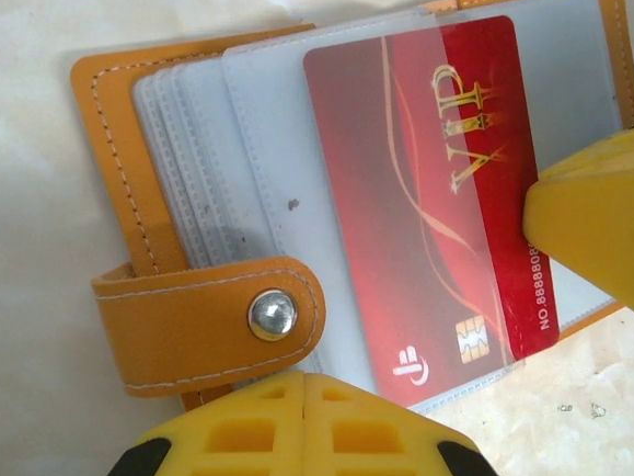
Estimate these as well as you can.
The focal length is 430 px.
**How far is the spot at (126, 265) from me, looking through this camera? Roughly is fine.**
around 9 cm

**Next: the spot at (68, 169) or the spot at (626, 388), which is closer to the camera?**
the spot at (68, 169)

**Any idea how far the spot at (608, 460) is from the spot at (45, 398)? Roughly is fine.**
around 17 cm

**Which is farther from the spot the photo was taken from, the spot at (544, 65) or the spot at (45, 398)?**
the spot at (544, 65)

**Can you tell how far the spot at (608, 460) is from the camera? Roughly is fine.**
around 15 cm

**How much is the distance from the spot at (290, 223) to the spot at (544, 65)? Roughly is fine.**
around 9 cm

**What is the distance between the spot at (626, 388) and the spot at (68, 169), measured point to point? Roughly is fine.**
around 19 cm

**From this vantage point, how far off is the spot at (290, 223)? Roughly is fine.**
around 9 cm

